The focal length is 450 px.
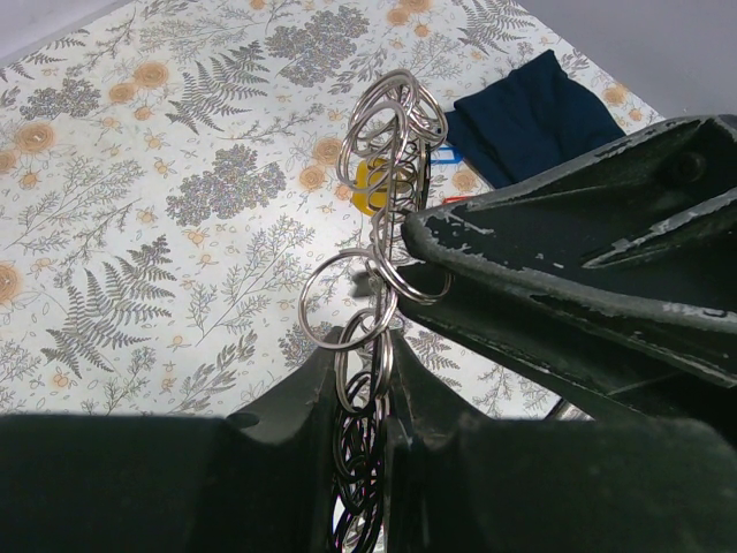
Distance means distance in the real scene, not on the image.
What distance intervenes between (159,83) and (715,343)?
1.975 ft

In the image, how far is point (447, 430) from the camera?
0.069 metres

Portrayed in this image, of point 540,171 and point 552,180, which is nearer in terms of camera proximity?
point 552,180

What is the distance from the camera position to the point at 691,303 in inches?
3.38

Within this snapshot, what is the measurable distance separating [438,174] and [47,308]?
0.429m

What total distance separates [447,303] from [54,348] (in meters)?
0.448

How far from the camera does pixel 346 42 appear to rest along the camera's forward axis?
22.79 inches

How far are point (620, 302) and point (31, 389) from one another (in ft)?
1.597

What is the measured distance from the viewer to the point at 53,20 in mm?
537

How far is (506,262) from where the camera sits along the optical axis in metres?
0.085

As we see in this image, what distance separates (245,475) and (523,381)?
448 millimetres

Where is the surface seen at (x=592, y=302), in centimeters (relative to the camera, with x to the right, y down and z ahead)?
(4.1, 0.4, 8.3)

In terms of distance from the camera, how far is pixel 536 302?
8.8 centimetres

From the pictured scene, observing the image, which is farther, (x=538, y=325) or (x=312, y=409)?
(x=538, y=325)

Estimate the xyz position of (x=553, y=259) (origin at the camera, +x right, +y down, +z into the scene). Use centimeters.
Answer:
(3.5, -0.4, 8.7)

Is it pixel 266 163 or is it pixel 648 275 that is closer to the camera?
pixel 648 275

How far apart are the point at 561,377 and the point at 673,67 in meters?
0.682

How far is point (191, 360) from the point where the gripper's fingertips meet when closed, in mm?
328

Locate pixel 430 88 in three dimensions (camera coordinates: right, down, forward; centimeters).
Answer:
(7.5, -24.7, 56.7)

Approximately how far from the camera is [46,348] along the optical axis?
41.5 centimetres

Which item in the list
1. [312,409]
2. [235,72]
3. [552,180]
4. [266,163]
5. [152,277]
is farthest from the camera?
[235,72]

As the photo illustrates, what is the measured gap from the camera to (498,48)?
60.2 centimetres

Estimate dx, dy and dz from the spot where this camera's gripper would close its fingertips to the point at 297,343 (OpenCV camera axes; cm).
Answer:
(-6.9, 4.2, 29.2)

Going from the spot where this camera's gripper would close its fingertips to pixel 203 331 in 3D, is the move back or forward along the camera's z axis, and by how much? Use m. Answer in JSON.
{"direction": "forward", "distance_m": 0.286}

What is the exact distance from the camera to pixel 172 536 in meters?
0.029

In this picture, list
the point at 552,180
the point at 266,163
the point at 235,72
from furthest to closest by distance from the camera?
the point at 235,72, the point at 266,163, the point at 552,180

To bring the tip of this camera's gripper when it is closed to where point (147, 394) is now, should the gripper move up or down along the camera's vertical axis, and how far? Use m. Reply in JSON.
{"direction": "down", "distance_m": 0.085}
